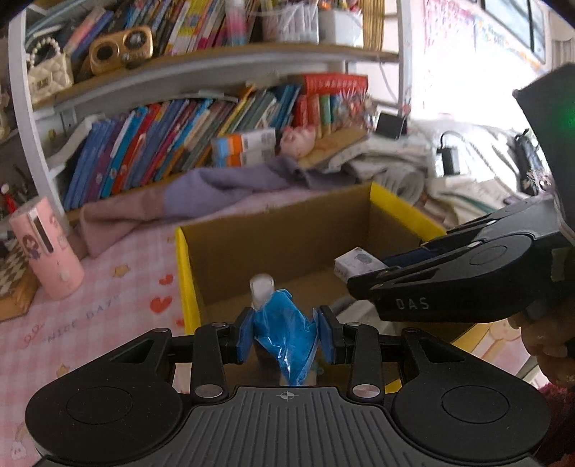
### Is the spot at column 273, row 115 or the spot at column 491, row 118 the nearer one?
The spot at column 273, row 115.

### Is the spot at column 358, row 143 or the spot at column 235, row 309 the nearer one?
The spot at column 235, row 309.

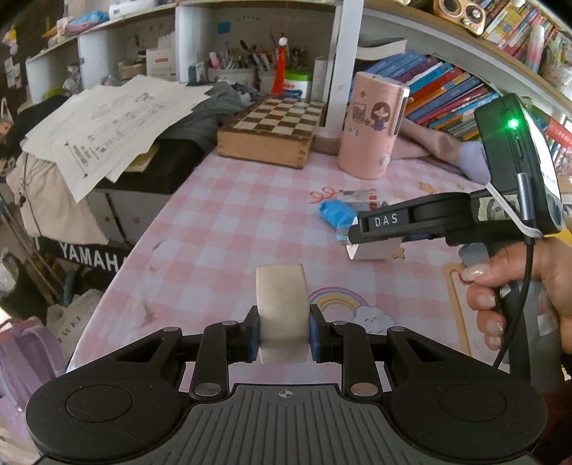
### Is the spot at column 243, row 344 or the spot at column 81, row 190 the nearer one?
The spot at column 243, row 344.

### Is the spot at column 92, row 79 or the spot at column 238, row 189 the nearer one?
The spot at column 238, row 189.

